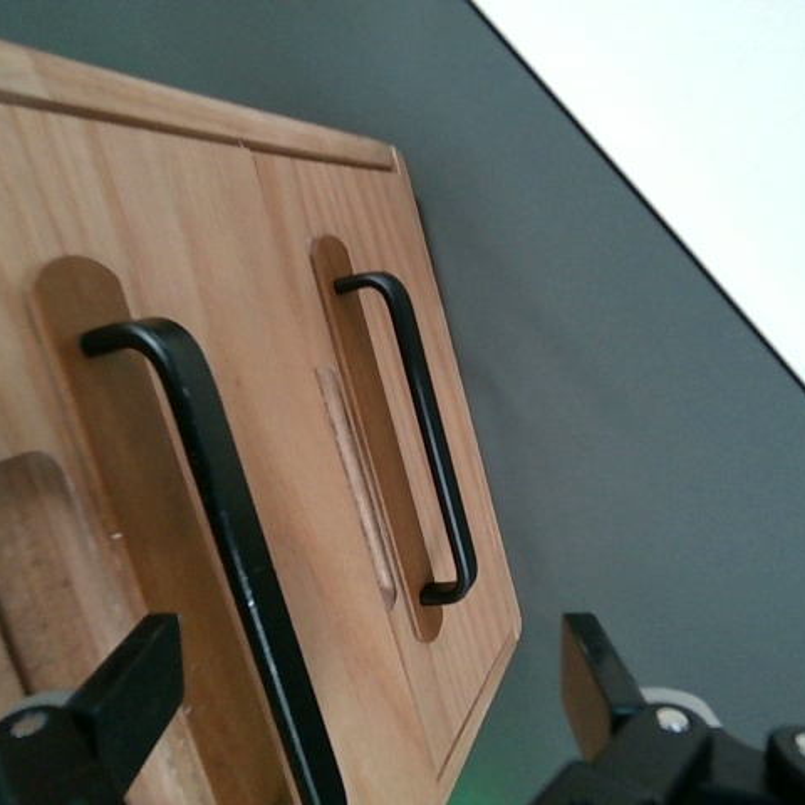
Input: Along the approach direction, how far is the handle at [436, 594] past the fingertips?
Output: about 16.5 cm
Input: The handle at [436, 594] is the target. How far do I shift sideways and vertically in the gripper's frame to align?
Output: 2.5 cm to the right, 6.5 cm down
